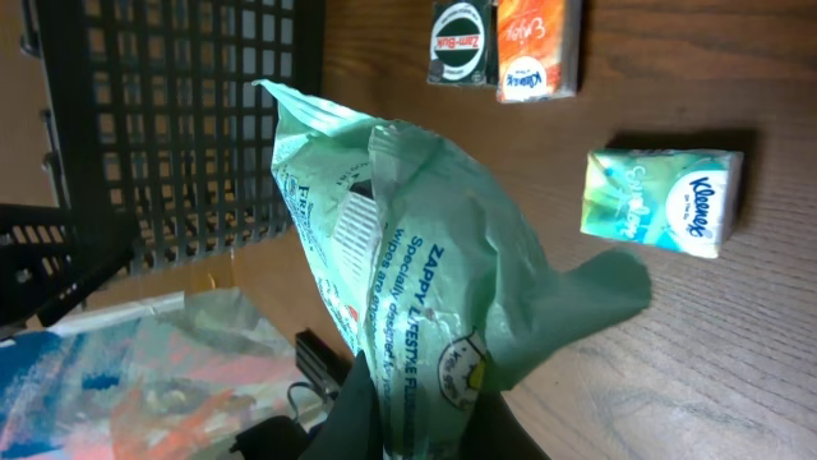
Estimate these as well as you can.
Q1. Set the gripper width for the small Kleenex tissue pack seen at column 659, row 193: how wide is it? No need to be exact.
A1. about 5 cm

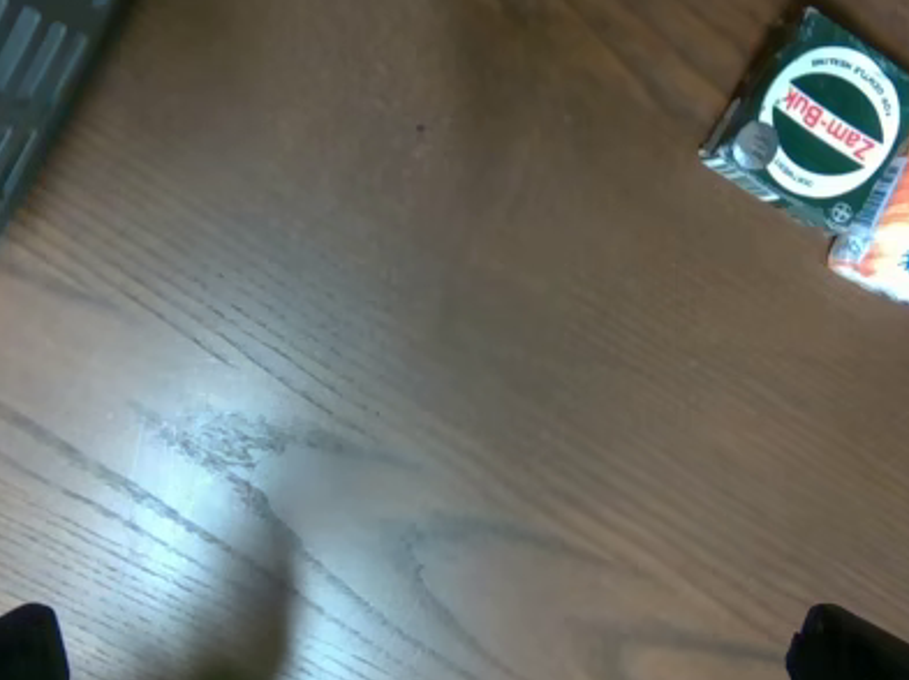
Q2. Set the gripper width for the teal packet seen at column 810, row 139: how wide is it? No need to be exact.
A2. about 7 cm

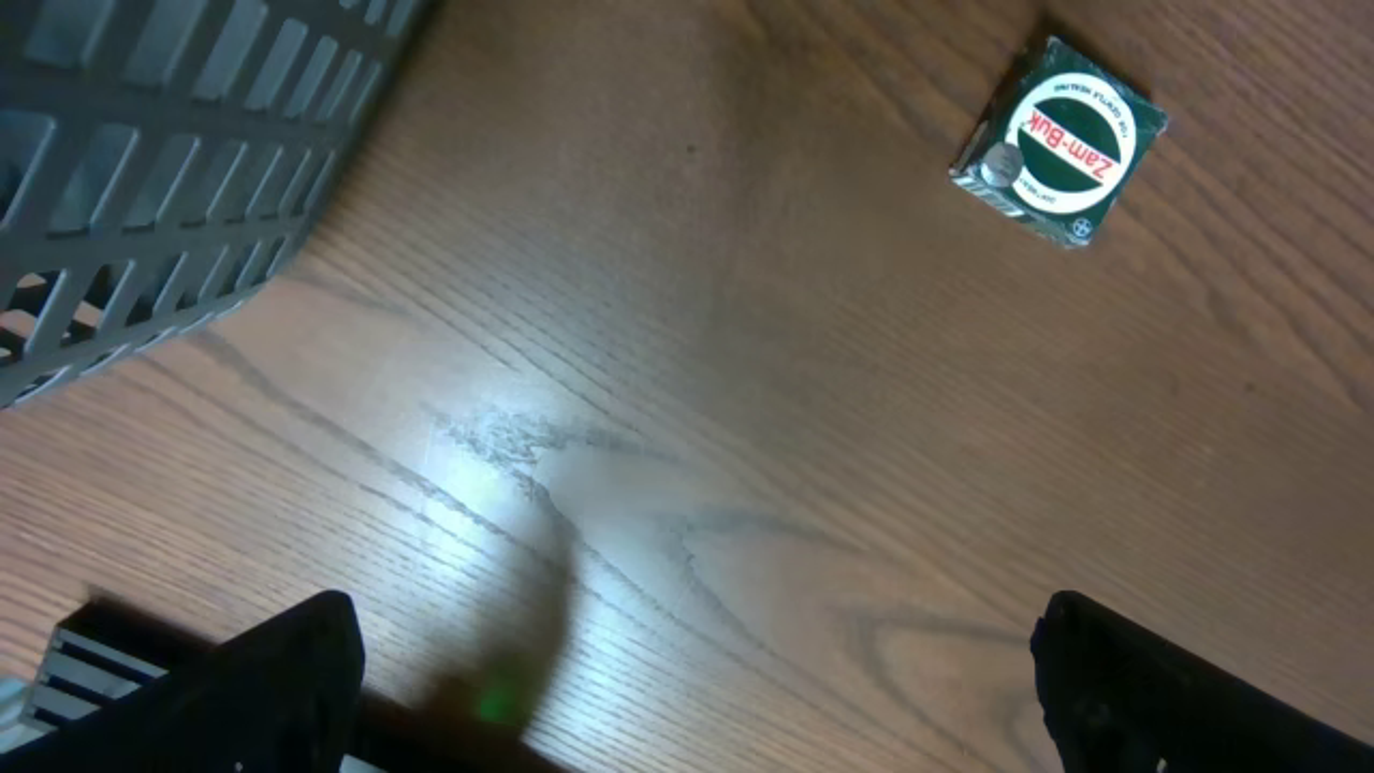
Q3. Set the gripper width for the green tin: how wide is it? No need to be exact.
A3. about 7 cm

